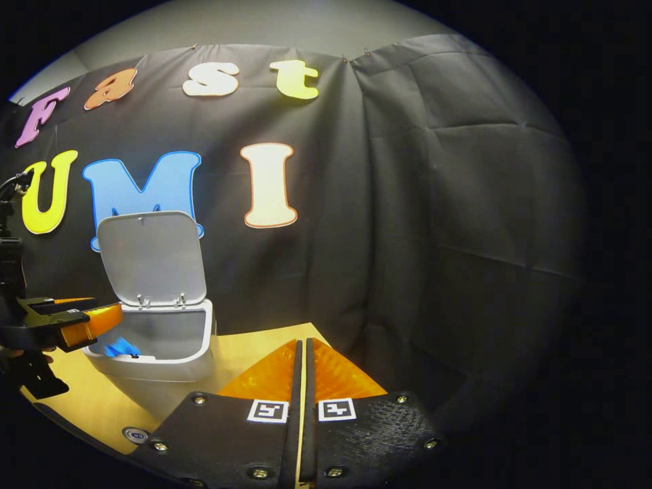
Straight-line distance, the surface at [412, 131] to the black cloth wall seen at [453, 204]? Answer: About 297 mm.
What's the distance to the surface at [205, 359] from the camera position? Answer: 207 mm or so.
How far does the black cloth wall seen at [453, 204] lie from the point of view of this shot? Answer: Roughly 527 mm from the viewpoint.
Camera-to-surface at [412, 131] range? Answer: Maybe 574 mm.
Estimate the camera's range to the surface at [250, 198]. Answer: Maybe 596 mm.
how far away is the surface at [369, 301] from the camera in this shot Answer: It's 834 mm away.
How much distance separates the camera from the surface at [419, 136]? Answer: I'd estimate 562 mm.
Work out how far the surface at [151, 308] is from the camera's viewpoint. Answer: Depth: 294 mm.
